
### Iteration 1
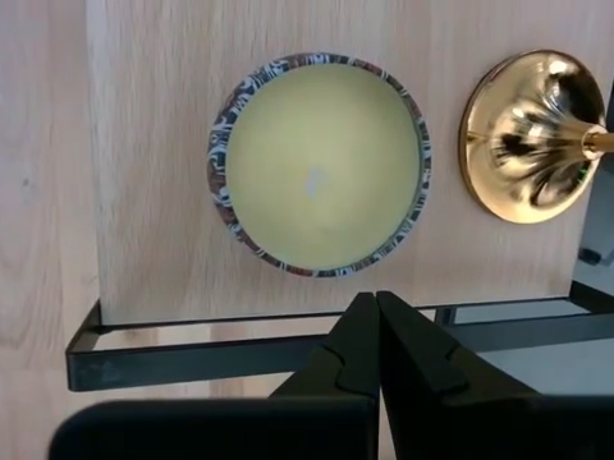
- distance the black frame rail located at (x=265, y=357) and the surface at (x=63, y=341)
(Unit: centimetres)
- 21.9 centimeters
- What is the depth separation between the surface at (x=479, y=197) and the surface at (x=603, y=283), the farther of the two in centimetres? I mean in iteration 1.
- 128.5 centimeters

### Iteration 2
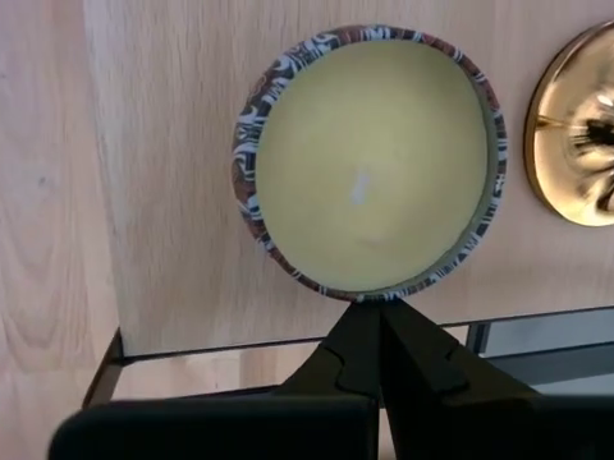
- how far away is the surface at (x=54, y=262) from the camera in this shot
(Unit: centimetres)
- 25.5 centimeters
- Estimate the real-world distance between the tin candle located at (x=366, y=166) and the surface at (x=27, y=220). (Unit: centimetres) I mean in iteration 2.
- 23.2 centimeters
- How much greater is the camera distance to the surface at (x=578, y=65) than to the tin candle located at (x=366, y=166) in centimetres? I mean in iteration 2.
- 2.8 centimeters

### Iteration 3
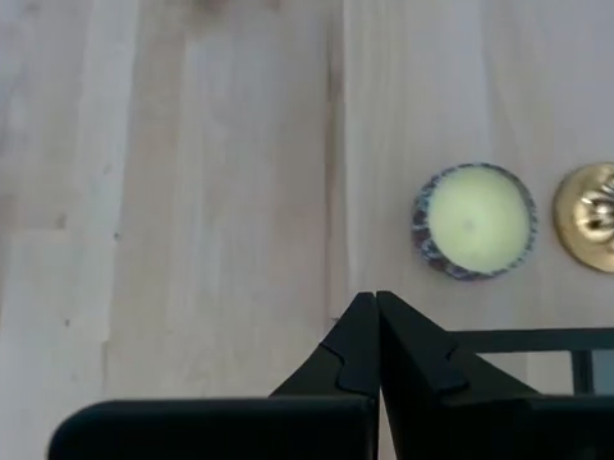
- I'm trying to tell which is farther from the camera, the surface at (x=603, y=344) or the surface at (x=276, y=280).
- the surface at (x=276, y=280)
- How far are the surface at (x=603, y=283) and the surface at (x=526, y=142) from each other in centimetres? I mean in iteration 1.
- 165.5 centimeters
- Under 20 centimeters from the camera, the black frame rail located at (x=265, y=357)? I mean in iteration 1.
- yep

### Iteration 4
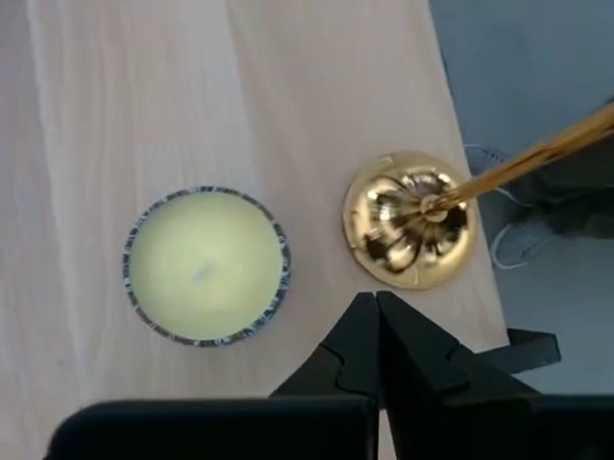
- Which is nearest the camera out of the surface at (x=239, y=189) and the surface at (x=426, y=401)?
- the surface at (x=426, y=401)
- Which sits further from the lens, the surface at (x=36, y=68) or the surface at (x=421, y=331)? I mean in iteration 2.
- the surface at (x=36, y=68)
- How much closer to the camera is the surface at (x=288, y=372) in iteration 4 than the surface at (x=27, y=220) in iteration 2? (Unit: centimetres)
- 6.1 centimeters
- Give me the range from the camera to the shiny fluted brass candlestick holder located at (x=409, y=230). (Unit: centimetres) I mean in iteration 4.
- 18.7 centimeters
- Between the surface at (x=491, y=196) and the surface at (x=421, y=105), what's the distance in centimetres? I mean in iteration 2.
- 2.7 centimeters
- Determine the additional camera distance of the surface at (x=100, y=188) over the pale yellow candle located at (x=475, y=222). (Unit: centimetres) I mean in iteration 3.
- 18.4 centimeters
